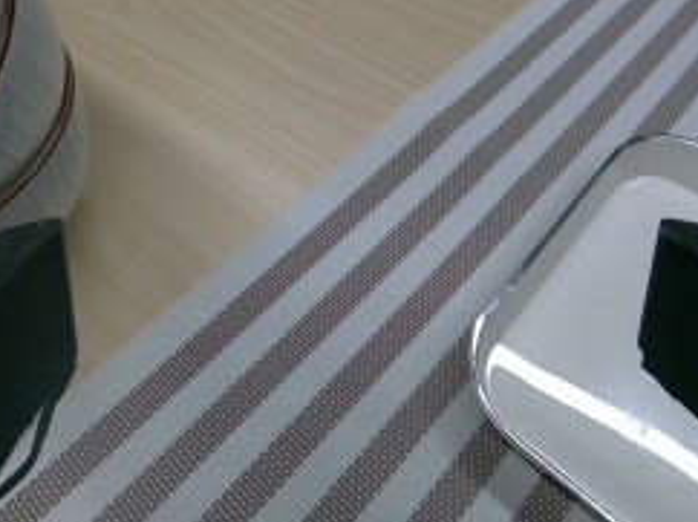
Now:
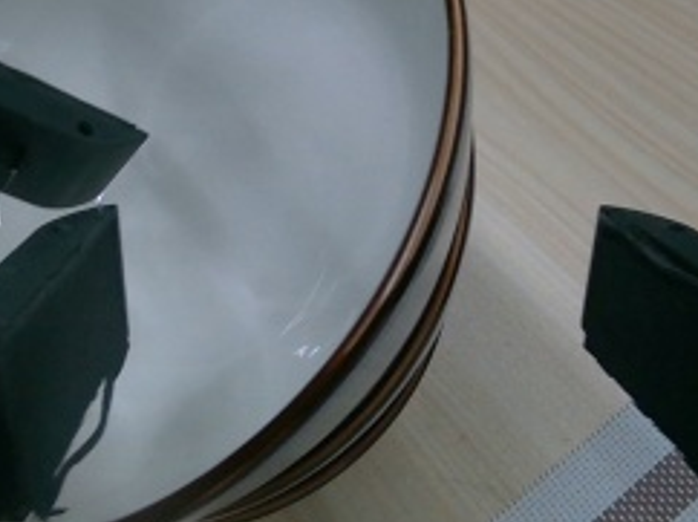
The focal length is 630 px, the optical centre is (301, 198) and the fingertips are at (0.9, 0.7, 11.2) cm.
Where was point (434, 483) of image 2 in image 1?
[130, 290]
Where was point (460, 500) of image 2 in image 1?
[148, 297]
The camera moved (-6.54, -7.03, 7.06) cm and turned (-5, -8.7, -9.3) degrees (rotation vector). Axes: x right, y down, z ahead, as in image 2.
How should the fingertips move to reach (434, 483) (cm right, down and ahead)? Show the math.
Match in image 1: (130, 290)
Lens distortion: small
Corrected for the turn = (130, 290) rotated by (5, 8.7, 9.3) degrees = (222, 213)
Parallax in y = 213 - 483 = -270 px
Pixels from centre = 213 - 198 = 15 px
Depth = (focal length × move down - pixels from centre × move ahead) / parallax = (630 × (-7.03) - 15 × 7.06) / (-270) = (-4428.9 - 105.9) / (-270) = -4534.8 / (-270) = 16.8 cm
Right of the camera = (x - centre x) × depth / focal length = (434 - 301) × 16.8 / 630 = 3.5 cm
Down from the camera = (y - centre y) × depth / focal length = (483 - 198) × 16.8 / 630 = 7.6 cm
Offset = (right, down, depth) - fingertips = (3.5, 7.6, 16.8) - (0.9, 0.7, 11.2) = (2.6, 6.9, 5.6) cm
Would the fingertips close on that exact spot? no
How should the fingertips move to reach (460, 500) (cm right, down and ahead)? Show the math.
Match in image 1: (148, 297)
Lens distortion: small
Corrected for the turn = (148, 297) rotated by (5, 8.7, 9.3) degrees = (238, 222)
Parallax in y = 222 - 500 = -278 px
Pixels from centre = 222 - 198 = 24 px
Depth = (focal length × move down - pixels from centre × move ahead) / parallax = (630 × (-7.03) - 24 × 7.06) / (-278) = (-4428.9 - 169.44) / (-278) = -4598.34 / (-278) = 16.5 cm
Right of the camera = (x - centre x) × depth / focal length = (460 - 301) × 16.5 / 630 = 4.2 cm
Down from the camera = (y - centre y) × depth / focal length = (500 - 198) × 16.5 / 630 = 7.9 cm
Offset = (right, down, depth) - fingertips = (4.2, 7.9, 16.5) - (0.9, 0.7, 11.2) = (3.3, 7.2, 5.3) cm
Would the fingertips close on that exact spot? no
